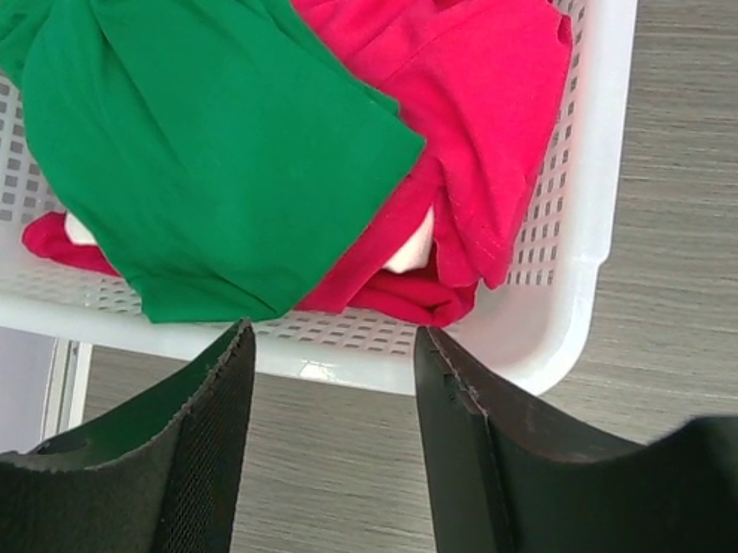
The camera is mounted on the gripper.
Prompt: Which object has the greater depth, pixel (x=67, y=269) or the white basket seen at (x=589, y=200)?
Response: pixel (x=67, y=269)

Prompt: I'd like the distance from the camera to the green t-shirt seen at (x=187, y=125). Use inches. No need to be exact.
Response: 10

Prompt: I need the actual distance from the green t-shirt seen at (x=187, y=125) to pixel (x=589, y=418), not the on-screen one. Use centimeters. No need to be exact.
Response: 26

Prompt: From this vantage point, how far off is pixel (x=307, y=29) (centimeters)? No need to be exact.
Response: 25

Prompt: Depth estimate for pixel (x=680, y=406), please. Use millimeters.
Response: 319

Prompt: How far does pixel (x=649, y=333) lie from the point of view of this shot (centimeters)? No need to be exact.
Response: 32

